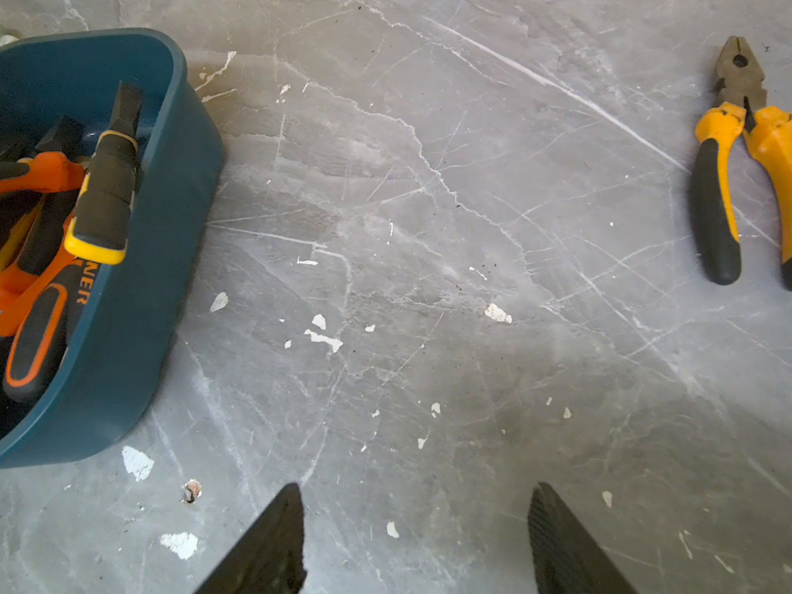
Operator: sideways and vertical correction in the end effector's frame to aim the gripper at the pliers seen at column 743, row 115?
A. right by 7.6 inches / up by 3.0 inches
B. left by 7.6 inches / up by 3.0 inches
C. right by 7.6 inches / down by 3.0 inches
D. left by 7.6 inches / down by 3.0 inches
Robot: A
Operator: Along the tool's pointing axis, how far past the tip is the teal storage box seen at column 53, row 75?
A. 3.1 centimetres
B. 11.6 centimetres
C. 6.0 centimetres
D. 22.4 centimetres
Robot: D
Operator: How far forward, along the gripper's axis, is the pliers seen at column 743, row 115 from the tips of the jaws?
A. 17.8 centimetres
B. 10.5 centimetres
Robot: A
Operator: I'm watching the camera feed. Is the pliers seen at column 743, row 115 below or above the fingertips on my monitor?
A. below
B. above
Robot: B
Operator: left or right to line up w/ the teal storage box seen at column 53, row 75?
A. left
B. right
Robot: A
